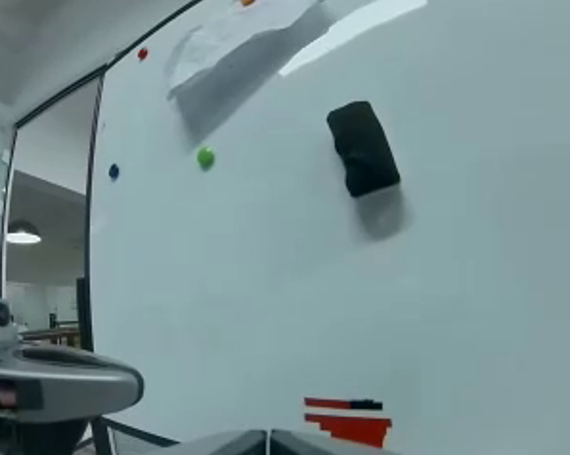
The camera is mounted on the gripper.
Quick sanity check: the surface at <205, 268> more than 80 cm out from the camera? Return a boolean.
False
Work out how far the surface at <188, 102> is from the surface at <295, 327>. Measure in cm.
About 43.1 cm.
From the camera, how far is the surface at <295, 327> in cm?
About 32.8 cm.
What's the camera's distance to the surface at <178, 390> in cm?
About 38.1 cm.
